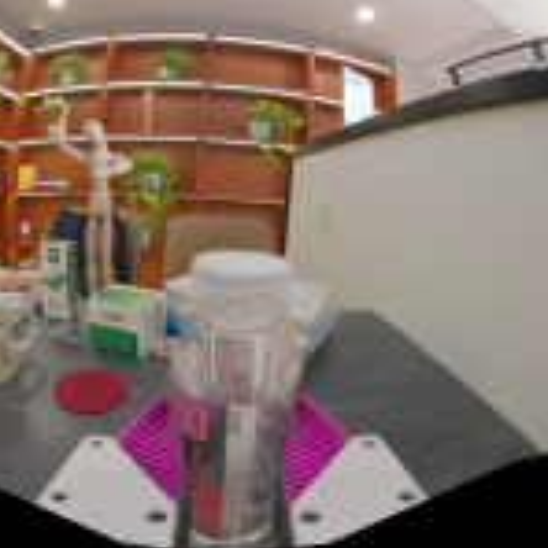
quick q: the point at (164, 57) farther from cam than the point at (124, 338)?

yes

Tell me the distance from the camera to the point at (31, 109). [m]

1.81 m

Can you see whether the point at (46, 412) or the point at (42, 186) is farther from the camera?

the point at (42, 186)

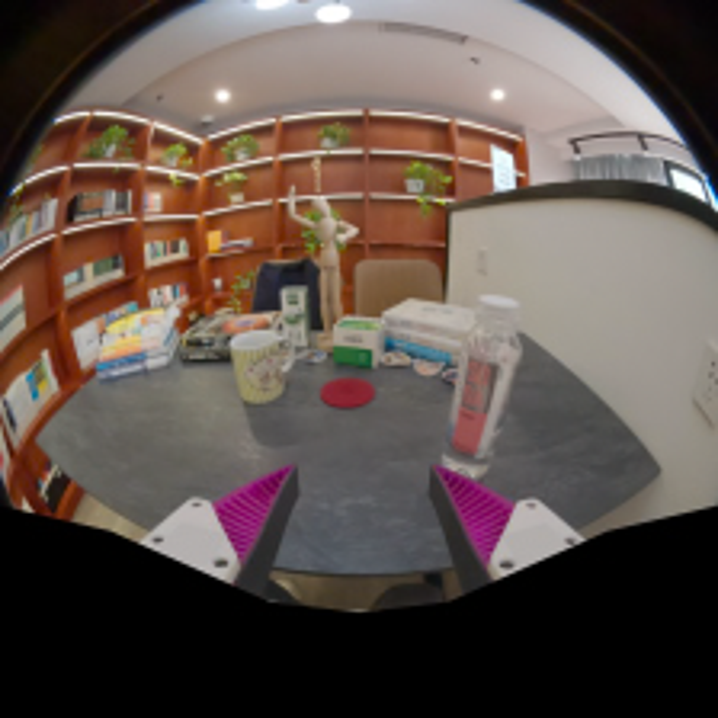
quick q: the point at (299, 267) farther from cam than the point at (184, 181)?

no

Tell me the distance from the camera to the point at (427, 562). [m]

0.19 m

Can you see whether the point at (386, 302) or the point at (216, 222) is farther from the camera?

the point at (216, 222)

